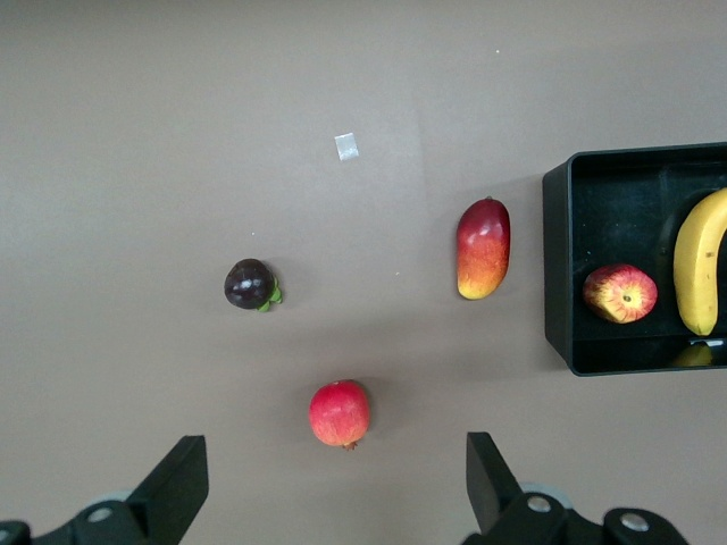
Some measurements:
(1) How far back from the lens is the apple located at (620, 294)?
Solution: Close to 49.9 centimetres.
(2) Depth-wise, the spot at pixel (24, 528) or the spot at pixel (552, 267): which comes first?
Solution: The closer one is the spot at pixel (24, 528).
(3) Tell me the distance from the viewpoint to the box located at (553, 274).
Solution: It's about 53.0 centimetres away.
(4) Checking: how far is the spot at pixel (425, 422) from my camera right now?
Solution: I'd say 59.5 centimetres.
(5) depth of the spot at pixel (133, 344)
Solution: It's roughly 59.3 centimetres from the lens.
(6) How far is it from the apple located at (620, 294) over to the box located at (553, 274)?
Solution: 7.5 centimetres
(7) camera to the spot at pixel (172, 367) distance pls
Solution: Its depth is about 59.5 centimetres.
(8) Compute the depth of the spot at pixel (408, 122) in camera coordinates.
Solution: Depth: 54.3 centimetres.
